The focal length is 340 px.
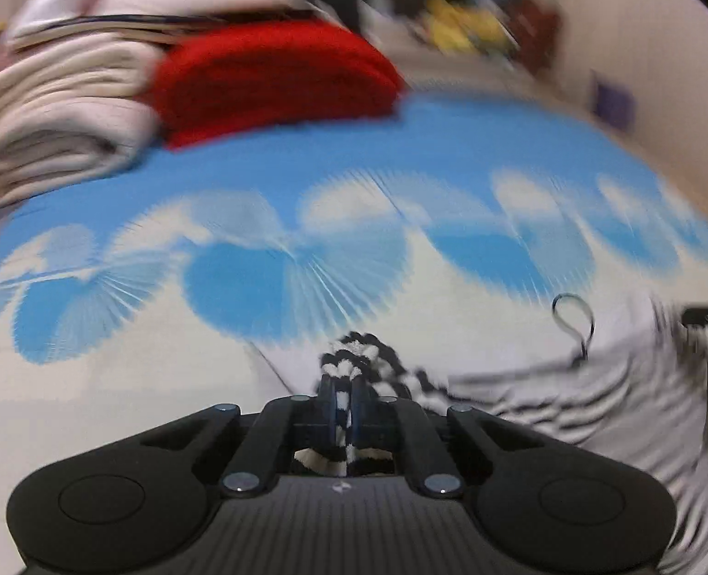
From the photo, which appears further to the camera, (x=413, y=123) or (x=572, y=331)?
(x=413, y=123)

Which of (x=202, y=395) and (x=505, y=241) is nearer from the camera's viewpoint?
(x=202, y=395)

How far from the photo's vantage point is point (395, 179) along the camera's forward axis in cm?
51.3

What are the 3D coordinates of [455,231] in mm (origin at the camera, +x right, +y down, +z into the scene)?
(128, -71, 412)

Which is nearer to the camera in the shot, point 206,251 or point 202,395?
point 202,395

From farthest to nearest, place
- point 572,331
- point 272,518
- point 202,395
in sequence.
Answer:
point 572,331 > point 202,395 > point 272,518

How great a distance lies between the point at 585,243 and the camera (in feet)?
1.334

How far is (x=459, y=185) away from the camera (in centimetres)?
50.7

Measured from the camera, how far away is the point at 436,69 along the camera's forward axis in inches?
42.78

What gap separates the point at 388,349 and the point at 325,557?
0.235 meters

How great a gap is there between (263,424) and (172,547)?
4.7 centimetres

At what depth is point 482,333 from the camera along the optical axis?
281mm

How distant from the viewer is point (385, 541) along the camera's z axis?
0.141ft

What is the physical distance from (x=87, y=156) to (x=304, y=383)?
28.60 inches

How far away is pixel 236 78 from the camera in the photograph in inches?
22.61

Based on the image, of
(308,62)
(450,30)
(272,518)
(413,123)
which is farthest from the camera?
(450,30)

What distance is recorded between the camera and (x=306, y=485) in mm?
57

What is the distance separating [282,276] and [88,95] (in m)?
0.680

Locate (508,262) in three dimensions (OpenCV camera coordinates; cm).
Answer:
(18.0, -3.0, 36.8)

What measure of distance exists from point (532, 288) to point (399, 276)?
146mm

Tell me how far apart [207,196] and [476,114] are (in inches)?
31.06

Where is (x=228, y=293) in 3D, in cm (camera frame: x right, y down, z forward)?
(-12.3, 0.5, 31.8)

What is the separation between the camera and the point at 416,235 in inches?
15.82
